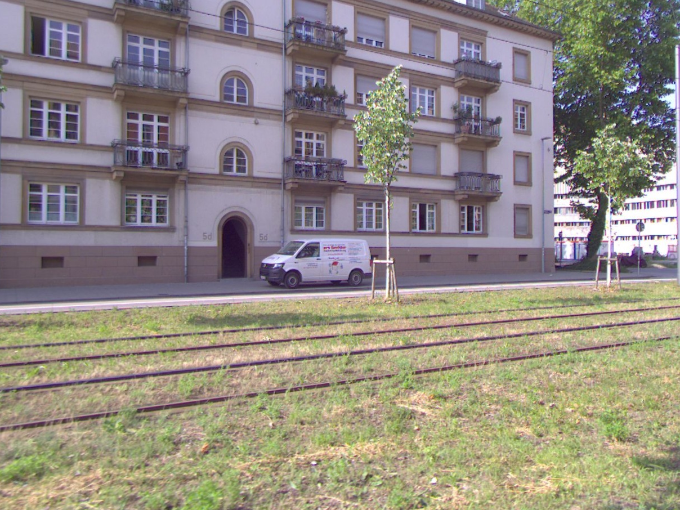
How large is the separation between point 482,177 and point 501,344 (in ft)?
86.4

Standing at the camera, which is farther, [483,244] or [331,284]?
[483,244]

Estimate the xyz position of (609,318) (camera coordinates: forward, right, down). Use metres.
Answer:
(12.05, 5.76, 1.30)

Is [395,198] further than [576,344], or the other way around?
[395,198]

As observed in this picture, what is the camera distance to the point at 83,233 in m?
22.1

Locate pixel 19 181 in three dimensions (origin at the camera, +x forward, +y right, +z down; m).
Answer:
(20.89, -12.26, -2.71)

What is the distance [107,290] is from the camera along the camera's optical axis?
1884 cm

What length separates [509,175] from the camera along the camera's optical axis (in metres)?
34.6

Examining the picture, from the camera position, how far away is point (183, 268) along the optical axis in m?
24.1

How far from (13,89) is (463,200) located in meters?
23.5

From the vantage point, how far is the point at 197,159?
80.2 feet

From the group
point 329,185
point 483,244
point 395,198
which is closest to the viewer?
point 329,185

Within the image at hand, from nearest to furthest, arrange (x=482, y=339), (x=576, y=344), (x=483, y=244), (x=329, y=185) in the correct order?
(x=576, y=344) < (x=482, y=339) < (x=329, y=185) < (x=483, y=244)

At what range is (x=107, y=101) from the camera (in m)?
22.4

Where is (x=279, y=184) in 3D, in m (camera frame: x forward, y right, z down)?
(26.51, -2.90, -3.24)

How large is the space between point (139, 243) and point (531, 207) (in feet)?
79.8

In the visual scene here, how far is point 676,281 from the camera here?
22.9 metres

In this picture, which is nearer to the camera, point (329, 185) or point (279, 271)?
point (279, 271)

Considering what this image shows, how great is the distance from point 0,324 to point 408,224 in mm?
22983

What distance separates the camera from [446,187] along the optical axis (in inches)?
1253

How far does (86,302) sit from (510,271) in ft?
78.3

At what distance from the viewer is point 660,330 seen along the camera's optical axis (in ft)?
34.1

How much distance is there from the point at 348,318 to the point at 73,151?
15827 millimetres
